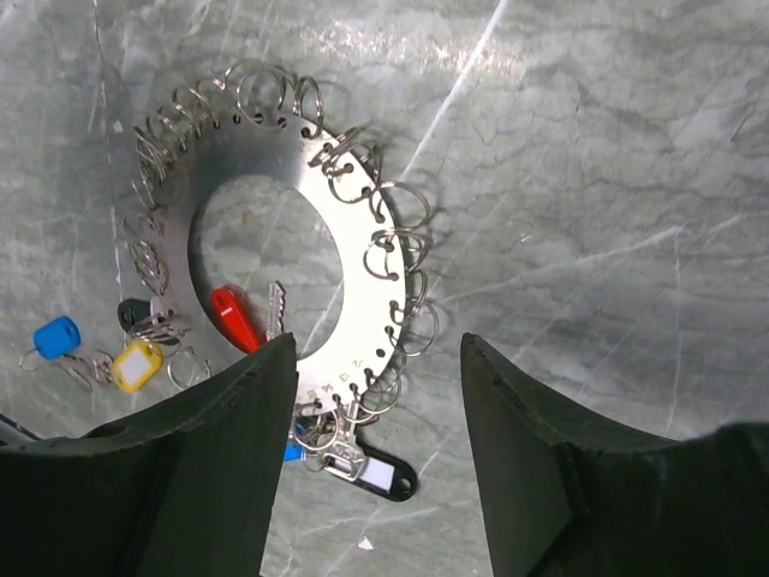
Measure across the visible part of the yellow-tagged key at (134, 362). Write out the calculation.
Real span ≈ 2.2 cm
Endpoints: (124, 352), (150, 377)
Apparent span = √((150 − 124)² + (377 − 352)²) = 36 px
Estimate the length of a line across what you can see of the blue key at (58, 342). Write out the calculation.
Real span ≈ 2.2 cm
Endpoints: (49, 323), (64, 353)
Apparent span = √((64 − 49)² + (353 − 323)²) = 34 px
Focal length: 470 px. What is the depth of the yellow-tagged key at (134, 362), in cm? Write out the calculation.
Distance from the camera = focal length × real span ÷ apparent span = 470 × 2.2 ÷ 36 = 28.7 cm
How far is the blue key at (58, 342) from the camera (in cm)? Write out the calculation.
Distance from the camera = focal length × real span ÷ apparent span = 470 × 2.2 ÷ 34 = 30.4 cm
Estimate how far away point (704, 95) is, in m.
0.13
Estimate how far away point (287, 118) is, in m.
0.19
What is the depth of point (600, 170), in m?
0.15
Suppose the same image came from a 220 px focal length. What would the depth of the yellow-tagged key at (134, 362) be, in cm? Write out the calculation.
Distance from the camera = focal length × real span ÷ apparent span = 220 × 2.2 ÷ 36 = 13.4 cm
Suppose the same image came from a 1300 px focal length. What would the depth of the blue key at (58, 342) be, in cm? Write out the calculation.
Distance from the camera = focal length × real span ÷ apparent span = 1300 × 2.2 ÷ 34 = 84.1 cm
